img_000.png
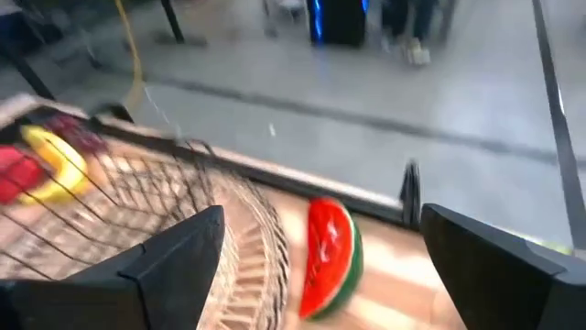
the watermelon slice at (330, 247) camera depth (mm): 328
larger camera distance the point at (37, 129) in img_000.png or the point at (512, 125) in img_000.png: point at (512, 125) in img_000.png
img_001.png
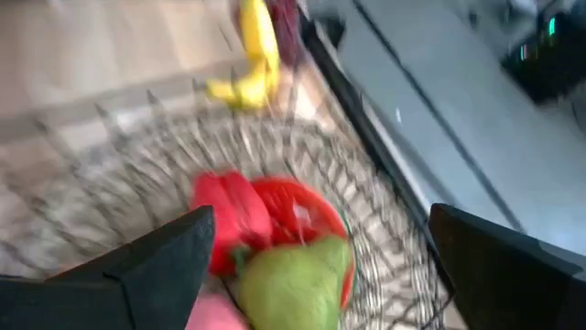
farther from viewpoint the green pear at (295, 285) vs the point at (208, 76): point at (208, 76)
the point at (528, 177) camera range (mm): 1774
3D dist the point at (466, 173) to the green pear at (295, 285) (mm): 1714
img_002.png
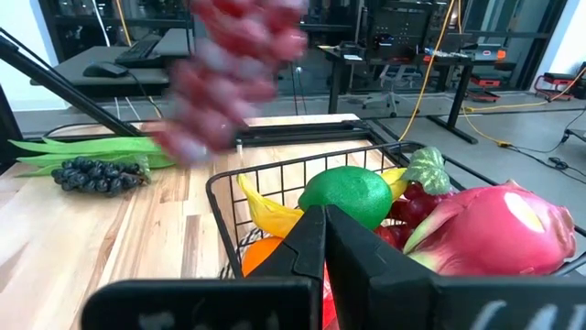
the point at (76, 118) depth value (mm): 2676
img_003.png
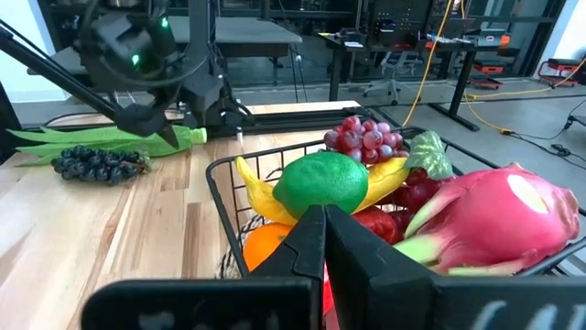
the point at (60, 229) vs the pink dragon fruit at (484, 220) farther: point at (60, 229)
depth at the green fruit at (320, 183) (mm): 248
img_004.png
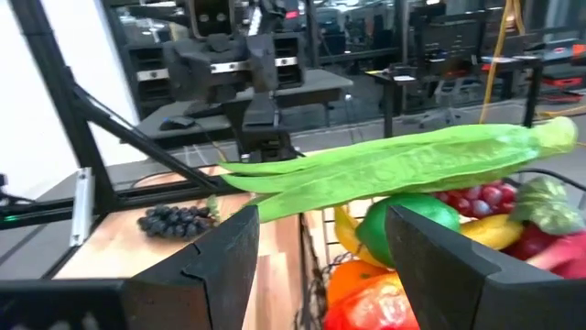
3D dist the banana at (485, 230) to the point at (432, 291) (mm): 235
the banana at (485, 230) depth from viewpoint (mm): 266
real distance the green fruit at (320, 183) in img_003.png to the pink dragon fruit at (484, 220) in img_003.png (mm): 126
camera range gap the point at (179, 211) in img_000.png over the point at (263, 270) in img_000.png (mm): 67
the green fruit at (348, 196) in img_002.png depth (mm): 245
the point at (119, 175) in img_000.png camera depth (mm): 457
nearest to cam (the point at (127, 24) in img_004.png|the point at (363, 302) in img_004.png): point at (363, 302) in img_004.png
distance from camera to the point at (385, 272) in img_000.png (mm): 326
